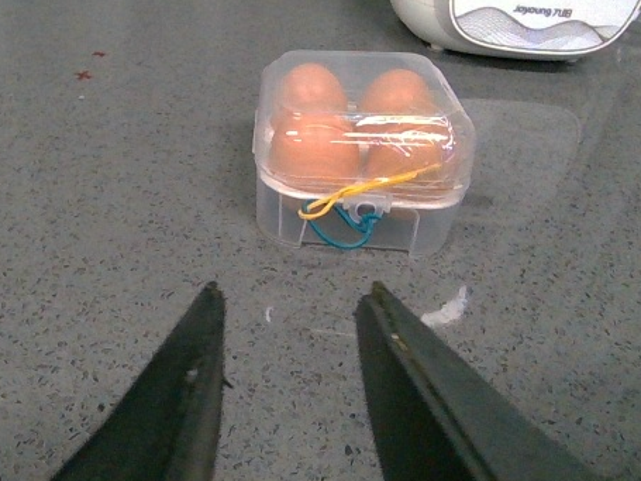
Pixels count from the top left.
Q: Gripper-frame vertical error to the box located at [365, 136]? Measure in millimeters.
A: 35 down
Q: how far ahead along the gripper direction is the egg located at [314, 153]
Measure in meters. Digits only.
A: 0.142
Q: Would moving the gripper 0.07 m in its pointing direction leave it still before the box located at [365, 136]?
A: yes
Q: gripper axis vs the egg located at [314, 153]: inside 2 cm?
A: no
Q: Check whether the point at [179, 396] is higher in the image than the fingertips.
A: no
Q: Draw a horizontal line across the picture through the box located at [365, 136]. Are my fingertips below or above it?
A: below
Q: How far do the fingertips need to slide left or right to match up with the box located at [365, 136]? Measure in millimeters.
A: 47 right
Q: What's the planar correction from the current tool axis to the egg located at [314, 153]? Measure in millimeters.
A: 25 right, then 42 down
